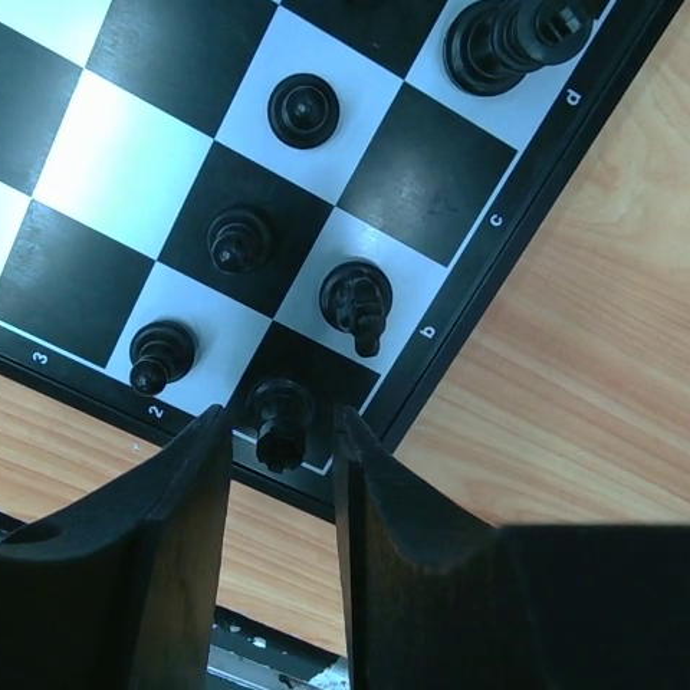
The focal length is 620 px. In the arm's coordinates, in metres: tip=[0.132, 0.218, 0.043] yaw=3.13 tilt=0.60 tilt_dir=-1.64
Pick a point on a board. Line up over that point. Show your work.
Board: at (5, 150)
Spot straight below the gripper: (281, 422)
Gap right in the image ~ -0.062 m
Gap up in the image ~ 0.063 m
Image right, in the arm's axes = (cos(yaw), sin(yaw)) = (cos(3.13), sin(3.13)) = (-1.000, 0.012)
Image up, in the arm's axes = (-sin(yaw), cos(yaw)) = (-0.012, -1.000)
Move = gap right * image right + gap up * image up = -0.062 * (-1.000, 0.012) + 0.063 * (-0.012, -1.000) = (0.061, -0.064) m
New position = tip + move = (0.132, 0.218) + (0.061, -0.064) = (0.193, 0.154) m
Distance to move = sqrt(0.061**2 + (-0.064)**2) = 0.088 m
Lined up to begin with (within 0.02 m)? 0.088 >= 0.02, so no
